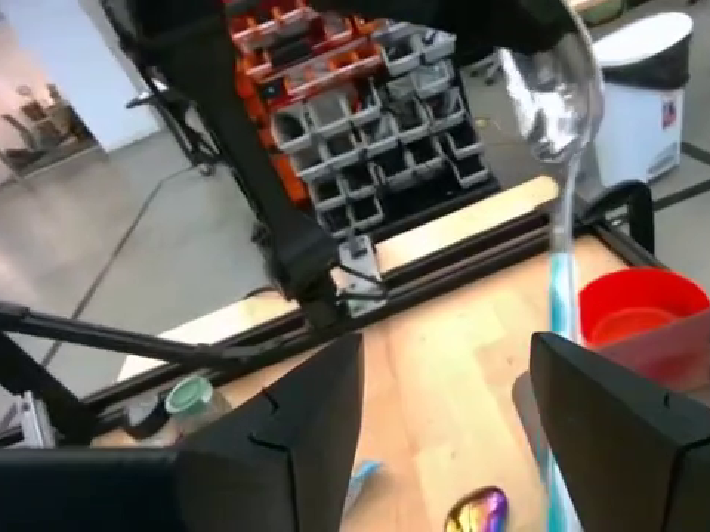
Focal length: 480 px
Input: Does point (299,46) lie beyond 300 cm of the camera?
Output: no
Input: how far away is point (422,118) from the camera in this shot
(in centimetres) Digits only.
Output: 214.6
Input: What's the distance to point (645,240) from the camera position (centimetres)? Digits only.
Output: 60.4
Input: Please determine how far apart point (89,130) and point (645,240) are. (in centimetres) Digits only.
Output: 560.4
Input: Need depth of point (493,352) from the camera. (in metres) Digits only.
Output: 0.510
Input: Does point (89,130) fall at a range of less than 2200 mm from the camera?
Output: no
